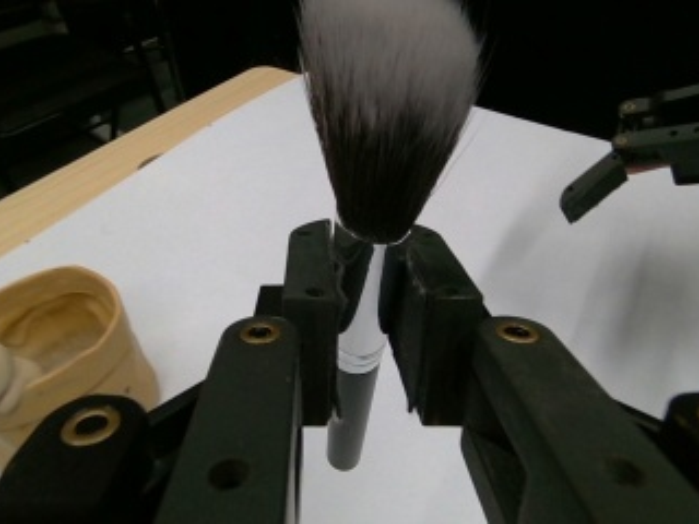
(1) What distance is the spot at (x=431, y=156) from the camera at, in centimeters? Number only.
Solution: 7.7
(2) Which of these is closer to the viewer: the spot at (x=516, y=398) or the spot at (x=466, y=204)?
Solution: spot at (x=516, y=398)
(3) Out of the spot at (x=344, y=265) and the spot at (x=27, y=138), which is closer in?
Solution: spot at (x=344, y=265)
(4) In this picture, how far from the camera is the spot at (x=398, y=210), in centimeters? Number only.
Solution: 8.4
(5) I want to know how far the spot at (x=158, y=212) is from the camera. In centimeters, please. Number only.
Solution: 37.5
